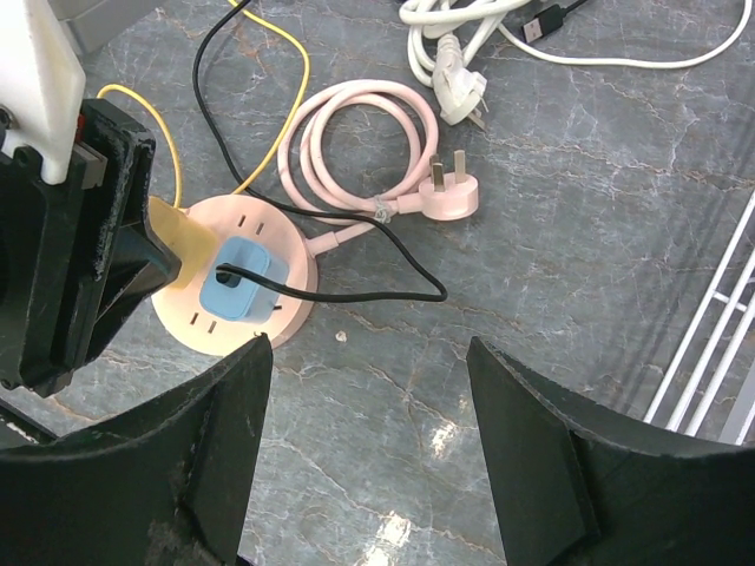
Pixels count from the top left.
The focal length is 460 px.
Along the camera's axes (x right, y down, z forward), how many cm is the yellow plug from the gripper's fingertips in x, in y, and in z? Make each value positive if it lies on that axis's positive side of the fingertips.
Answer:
(-10.5, -4.5, 11.6)
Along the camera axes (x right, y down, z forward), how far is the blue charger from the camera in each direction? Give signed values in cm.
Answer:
(-7.3, 0.7, 23.4)
